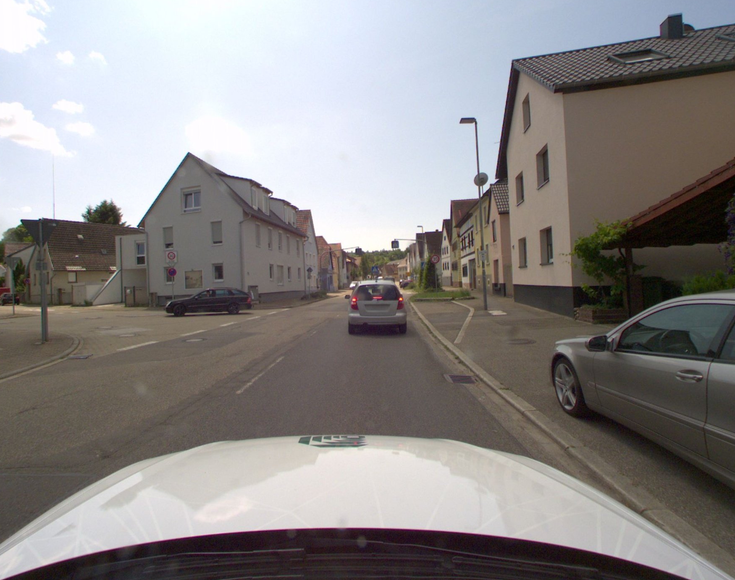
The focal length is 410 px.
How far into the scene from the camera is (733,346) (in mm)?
2835

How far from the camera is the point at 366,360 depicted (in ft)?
26.3

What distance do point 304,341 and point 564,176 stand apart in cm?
932

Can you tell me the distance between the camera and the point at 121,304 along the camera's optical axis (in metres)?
35.0

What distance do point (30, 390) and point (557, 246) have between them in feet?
47.0

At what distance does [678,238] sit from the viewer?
11546 millimetres

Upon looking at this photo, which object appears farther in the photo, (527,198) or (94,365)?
(527,198)

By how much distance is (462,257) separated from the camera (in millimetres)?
51317

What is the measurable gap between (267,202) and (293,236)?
6.98 meters

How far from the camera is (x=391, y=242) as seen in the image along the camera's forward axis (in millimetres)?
47260

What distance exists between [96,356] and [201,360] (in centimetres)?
271

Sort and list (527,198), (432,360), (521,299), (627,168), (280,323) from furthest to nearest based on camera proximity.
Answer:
(521,299) > (527,198) > (280,323) > (627,168) > (432,360)

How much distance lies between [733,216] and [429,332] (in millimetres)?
7113

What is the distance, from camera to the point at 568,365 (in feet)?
15.5

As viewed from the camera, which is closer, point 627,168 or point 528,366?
point 528,366

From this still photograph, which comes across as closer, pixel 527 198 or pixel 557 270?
pixel 557 270

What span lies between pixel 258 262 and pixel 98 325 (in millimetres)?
15799

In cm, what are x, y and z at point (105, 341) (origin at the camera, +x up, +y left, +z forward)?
(-141, 734, 1069)

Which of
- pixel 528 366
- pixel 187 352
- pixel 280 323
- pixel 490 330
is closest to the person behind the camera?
pixel 528 366

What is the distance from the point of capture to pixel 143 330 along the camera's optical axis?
43.5ft

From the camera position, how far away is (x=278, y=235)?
35.8 m

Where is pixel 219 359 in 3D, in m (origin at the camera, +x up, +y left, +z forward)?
(-1.40, 3.01, 7.98)

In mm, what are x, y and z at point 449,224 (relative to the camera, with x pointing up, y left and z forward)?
(10063, -12307, 64933)
